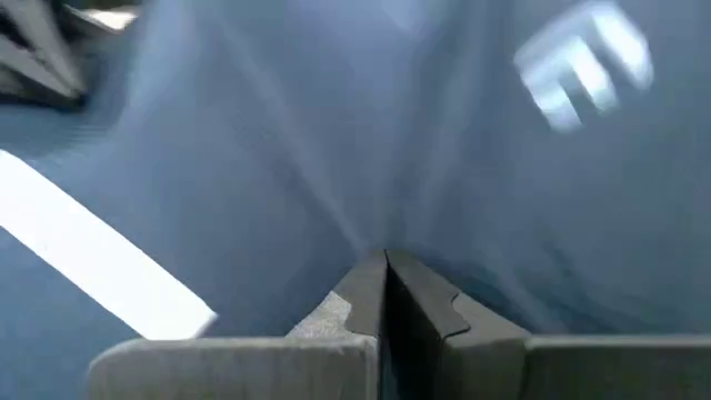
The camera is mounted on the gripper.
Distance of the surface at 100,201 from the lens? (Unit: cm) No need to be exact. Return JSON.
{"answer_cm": 14}

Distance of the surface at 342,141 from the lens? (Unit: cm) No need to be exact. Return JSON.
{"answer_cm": 12}

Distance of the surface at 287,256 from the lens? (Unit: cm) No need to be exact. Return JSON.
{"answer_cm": 12}

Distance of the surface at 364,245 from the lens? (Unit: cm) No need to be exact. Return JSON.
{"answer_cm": 12}

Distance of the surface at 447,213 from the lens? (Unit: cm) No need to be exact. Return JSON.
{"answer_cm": 11}

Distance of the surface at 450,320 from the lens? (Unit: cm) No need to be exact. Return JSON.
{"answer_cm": 6}

